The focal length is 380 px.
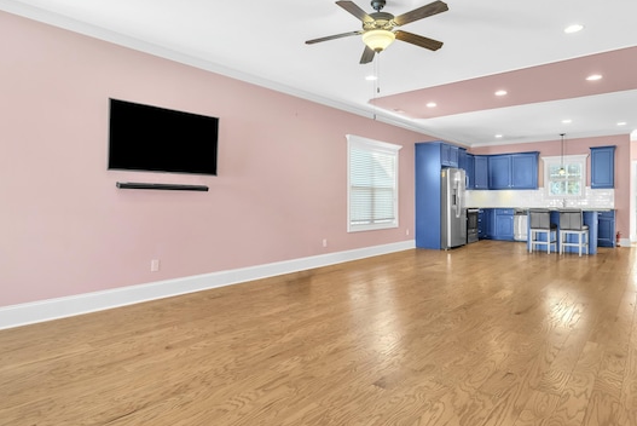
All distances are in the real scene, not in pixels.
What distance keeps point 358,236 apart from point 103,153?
4359 mm

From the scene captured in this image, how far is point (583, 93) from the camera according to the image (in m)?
5.78

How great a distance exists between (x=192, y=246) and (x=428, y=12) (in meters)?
3.48

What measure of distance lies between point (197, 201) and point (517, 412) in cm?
380

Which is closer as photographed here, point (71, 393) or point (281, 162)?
point (71, 393)

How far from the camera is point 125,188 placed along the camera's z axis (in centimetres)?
399

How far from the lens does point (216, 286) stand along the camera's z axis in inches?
190

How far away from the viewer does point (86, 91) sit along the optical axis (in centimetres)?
372

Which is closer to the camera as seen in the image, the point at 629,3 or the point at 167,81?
the point at 629,3

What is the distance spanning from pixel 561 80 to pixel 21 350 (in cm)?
662

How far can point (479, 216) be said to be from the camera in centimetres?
1020

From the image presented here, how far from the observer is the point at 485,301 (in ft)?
13.3

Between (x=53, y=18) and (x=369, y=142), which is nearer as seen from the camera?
(x=53, y=18)

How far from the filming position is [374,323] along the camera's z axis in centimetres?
339

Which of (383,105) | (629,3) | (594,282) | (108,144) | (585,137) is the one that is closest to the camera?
(629,3)

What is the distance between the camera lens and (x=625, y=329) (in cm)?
317

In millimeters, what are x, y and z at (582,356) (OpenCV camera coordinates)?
(1822, 988, 2636)

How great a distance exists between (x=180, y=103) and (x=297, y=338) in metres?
3.00

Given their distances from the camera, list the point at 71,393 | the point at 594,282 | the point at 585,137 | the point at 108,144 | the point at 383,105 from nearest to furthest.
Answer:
1. the point at 71,393
2. the point at 108,144
3. the point at 594,282
4. the point at 383,105
5. the point at 585,137

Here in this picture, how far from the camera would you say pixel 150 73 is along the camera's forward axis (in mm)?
4194

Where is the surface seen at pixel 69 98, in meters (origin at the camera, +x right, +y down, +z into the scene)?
(-2.33, -1.07, 3.62)

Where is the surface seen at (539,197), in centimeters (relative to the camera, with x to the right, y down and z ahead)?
(578, -40, 988)

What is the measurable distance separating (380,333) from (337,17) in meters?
2.81
